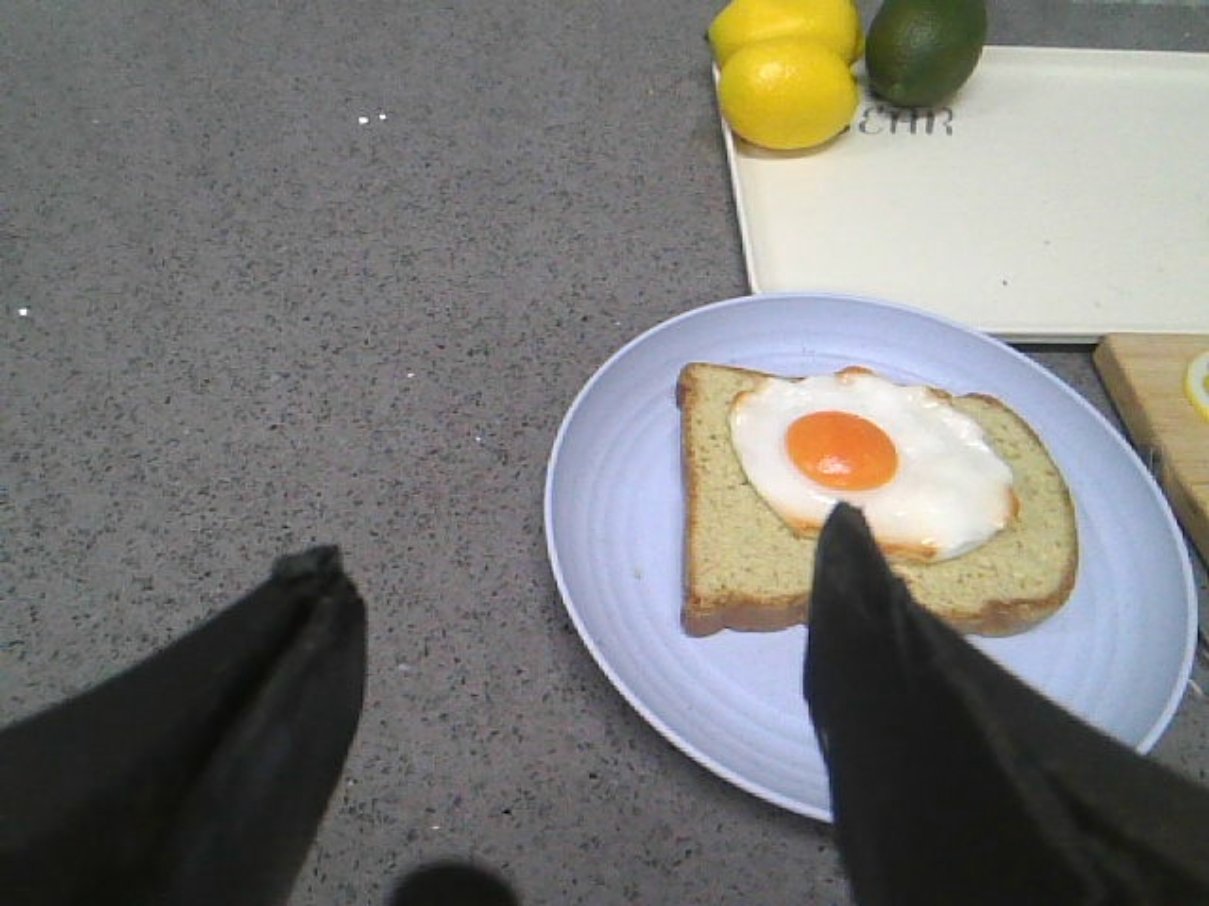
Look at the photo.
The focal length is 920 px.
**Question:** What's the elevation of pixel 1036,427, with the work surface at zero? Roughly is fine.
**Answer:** 0.02 meters

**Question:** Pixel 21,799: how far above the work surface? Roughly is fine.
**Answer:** 0.23 meters

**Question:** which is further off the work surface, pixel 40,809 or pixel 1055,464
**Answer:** pixel 40,809

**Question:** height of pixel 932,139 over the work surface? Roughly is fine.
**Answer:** 0.00 meters

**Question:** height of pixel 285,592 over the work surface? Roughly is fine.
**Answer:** 0.21 meters

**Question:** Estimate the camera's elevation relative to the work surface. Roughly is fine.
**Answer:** 0.30 meters

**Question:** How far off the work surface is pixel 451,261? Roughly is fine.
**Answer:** 0.00 meters

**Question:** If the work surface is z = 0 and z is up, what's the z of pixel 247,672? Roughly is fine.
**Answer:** 0.22 meters

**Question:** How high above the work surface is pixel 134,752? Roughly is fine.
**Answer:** 0.23 meters

